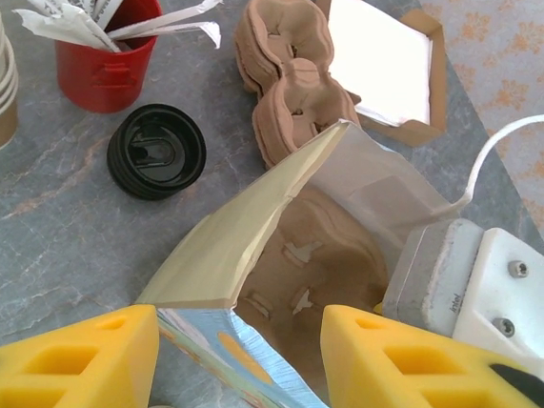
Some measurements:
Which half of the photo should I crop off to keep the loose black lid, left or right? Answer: Right.
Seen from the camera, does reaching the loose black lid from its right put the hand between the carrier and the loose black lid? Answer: Yes.
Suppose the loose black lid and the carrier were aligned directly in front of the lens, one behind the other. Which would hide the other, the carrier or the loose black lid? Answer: The carrier.
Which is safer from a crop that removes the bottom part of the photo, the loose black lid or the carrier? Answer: The loose black lid.
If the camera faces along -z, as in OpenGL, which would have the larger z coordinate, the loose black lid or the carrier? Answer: The carrier.
